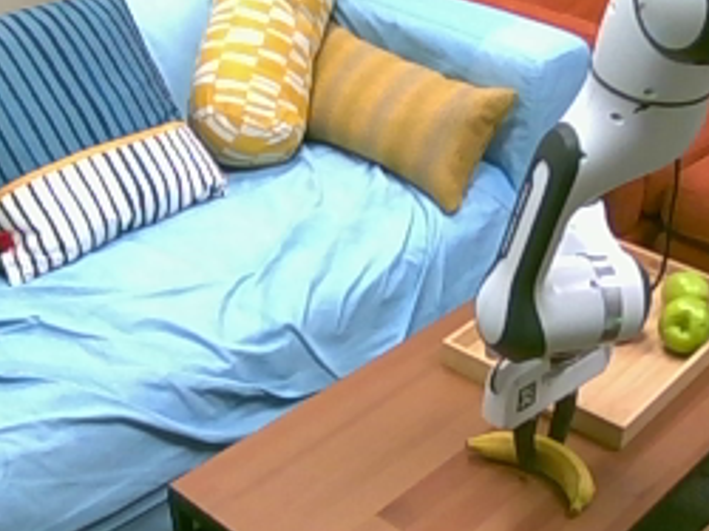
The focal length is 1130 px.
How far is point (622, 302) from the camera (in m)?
1.127
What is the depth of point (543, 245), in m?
1.051
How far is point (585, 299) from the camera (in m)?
1.113
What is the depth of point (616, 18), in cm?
96.1
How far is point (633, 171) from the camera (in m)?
1.007
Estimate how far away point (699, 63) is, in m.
0.941
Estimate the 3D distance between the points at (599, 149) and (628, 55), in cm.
8.4
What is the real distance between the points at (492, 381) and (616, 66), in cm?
39.5
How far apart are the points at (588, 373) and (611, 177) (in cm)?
38.3
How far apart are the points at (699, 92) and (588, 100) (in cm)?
9.9
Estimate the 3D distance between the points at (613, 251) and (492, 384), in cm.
20.1
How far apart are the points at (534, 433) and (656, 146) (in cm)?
43.6
